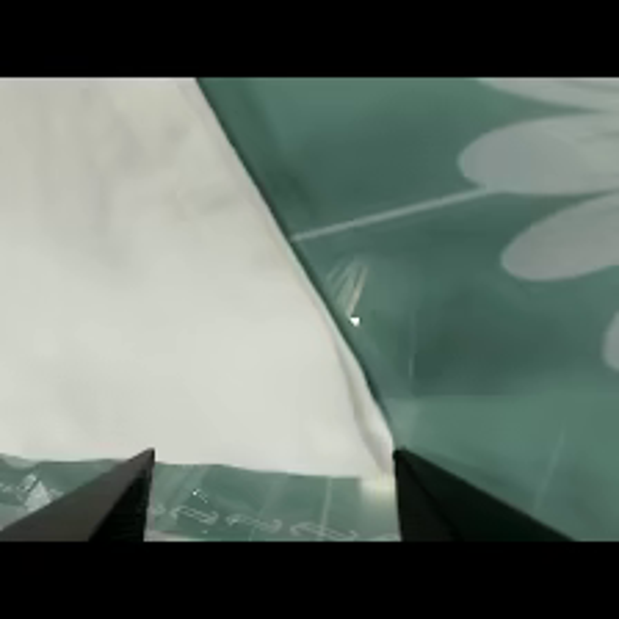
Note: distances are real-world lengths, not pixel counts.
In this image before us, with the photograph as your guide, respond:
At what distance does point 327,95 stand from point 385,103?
13mm

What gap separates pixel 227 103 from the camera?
147mm

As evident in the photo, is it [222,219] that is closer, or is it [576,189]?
[576,189]

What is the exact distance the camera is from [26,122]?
182 millimetres

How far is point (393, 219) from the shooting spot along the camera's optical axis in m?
0.146

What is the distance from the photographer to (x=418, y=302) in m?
0.159

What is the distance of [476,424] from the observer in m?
0.179

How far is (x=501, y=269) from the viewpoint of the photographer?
14.2 centimetres

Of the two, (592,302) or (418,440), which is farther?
(418,440)

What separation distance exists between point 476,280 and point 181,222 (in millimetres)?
82

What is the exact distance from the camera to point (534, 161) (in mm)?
123

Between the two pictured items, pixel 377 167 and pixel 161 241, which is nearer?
pixel 377 167

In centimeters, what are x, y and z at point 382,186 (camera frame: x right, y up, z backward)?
(2.6, 3.5, -14.2)

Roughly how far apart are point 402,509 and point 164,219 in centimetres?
11.0

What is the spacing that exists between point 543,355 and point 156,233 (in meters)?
0.111

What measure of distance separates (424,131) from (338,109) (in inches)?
0.75

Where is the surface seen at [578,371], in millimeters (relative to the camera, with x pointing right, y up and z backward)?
(74, -7, -151)

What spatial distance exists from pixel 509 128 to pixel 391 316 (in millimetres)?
58

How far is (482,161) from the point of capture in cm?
12.8

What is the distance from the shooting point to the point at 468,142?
127mm

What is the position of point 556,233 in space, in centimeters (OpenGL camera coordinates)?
(5.9, 2.3, -13.0)
